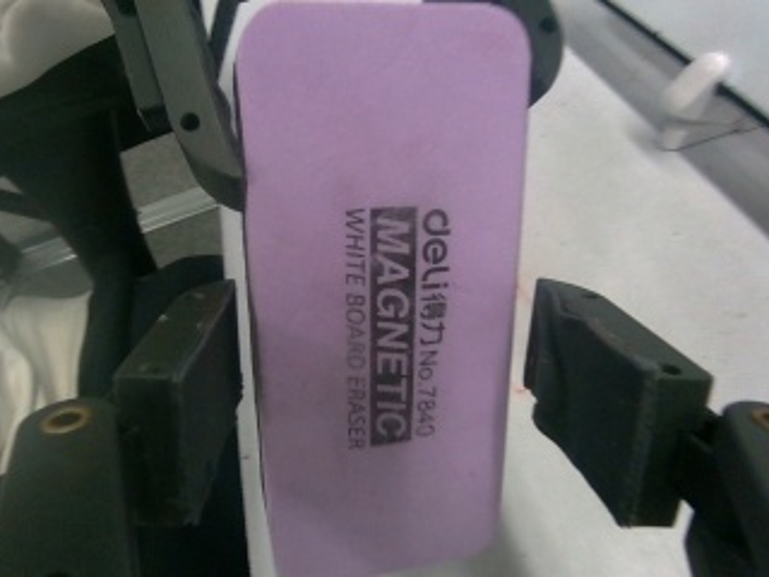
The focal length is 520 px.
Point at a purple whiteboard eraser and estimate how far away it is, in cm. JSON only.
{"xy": [383, 87], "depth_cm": 8.0}
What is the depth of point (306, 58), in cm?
7.8
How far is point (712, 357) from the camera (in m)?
0.155
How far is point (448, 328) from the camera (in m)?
0.091
